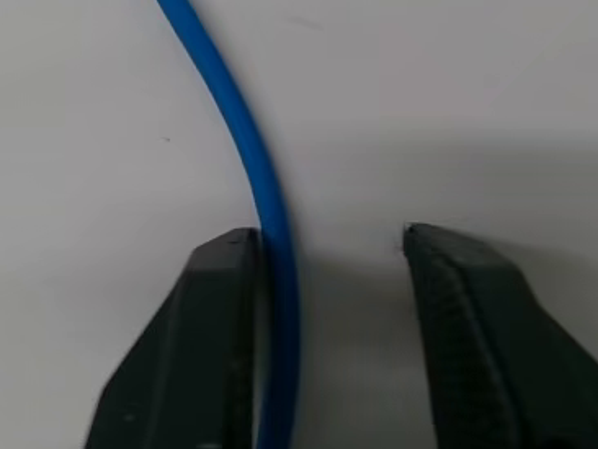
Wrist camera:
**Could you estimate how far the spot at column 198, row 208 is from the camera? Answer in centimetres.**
10.5 cm

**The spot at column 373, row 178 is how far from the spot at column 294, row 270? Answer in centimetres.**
2.0 cm

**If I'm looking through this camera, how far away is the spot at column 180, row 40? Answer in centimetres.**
10.9 cm

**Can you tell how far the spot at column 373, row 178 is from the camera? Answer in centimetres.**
10.4 cm

